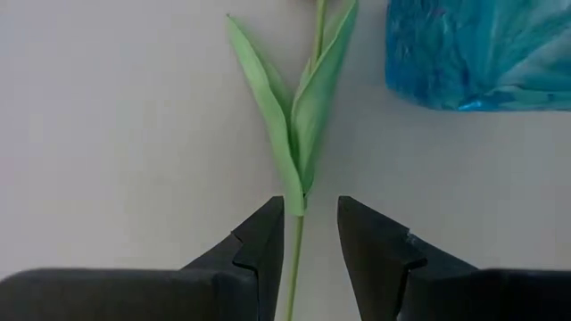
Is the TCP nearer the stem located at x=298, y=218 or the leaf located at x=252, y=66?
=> stem
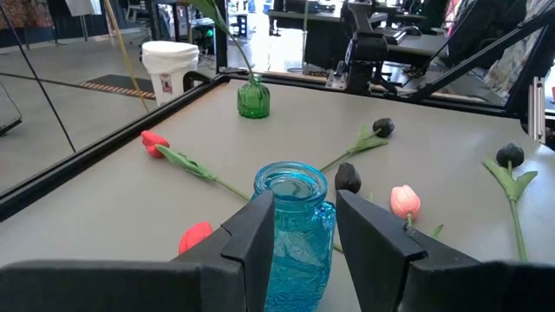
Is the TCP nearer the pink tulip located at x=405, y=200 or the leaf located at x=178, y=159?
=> pink tulip
